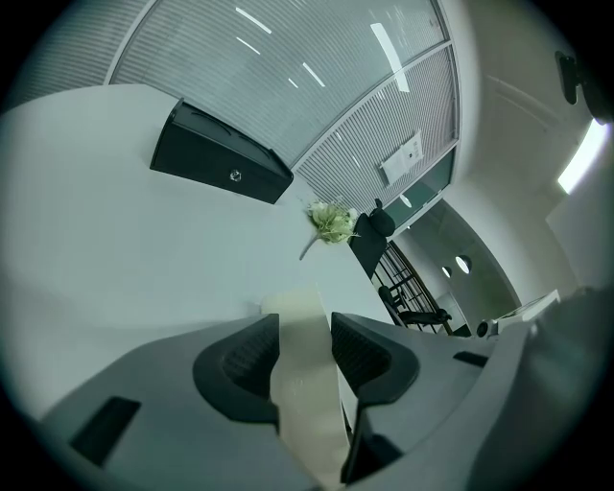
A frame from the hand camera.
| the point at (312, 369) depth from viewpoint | 8.5 centimetres |
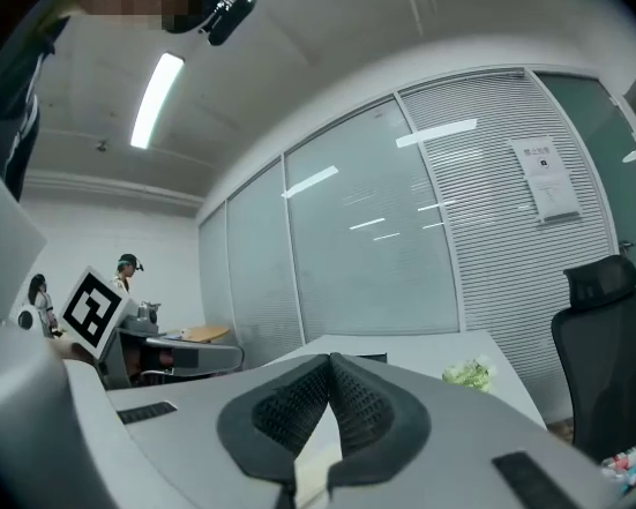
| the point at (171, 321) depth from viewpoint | 204.6 centimetres |
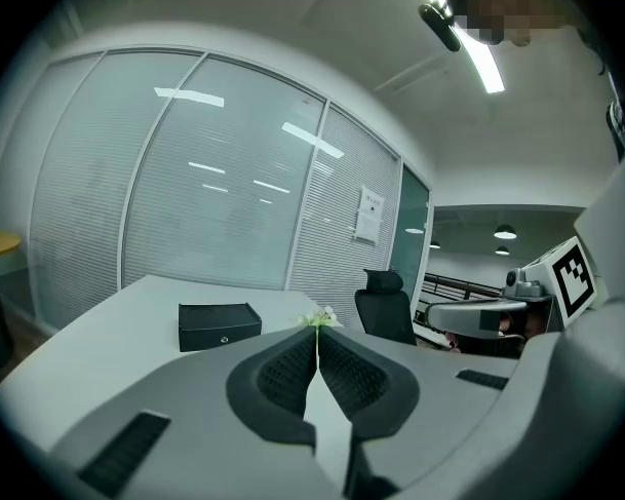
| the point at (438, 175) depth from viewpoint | 223.7 centimetres |
